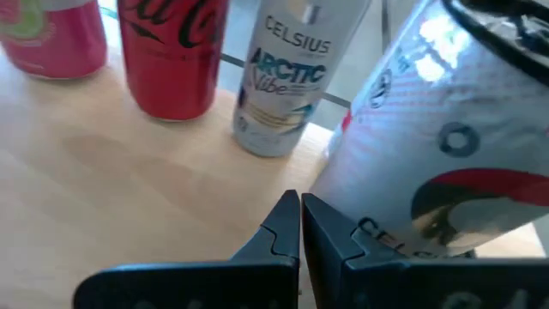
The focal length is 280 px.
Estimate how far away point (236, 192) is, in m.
0.197
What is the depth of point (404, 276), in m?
0.037
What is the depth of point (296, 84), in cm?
16.1
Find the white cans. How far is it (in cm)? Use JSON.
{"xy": [283, 78], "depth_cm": 16.0}
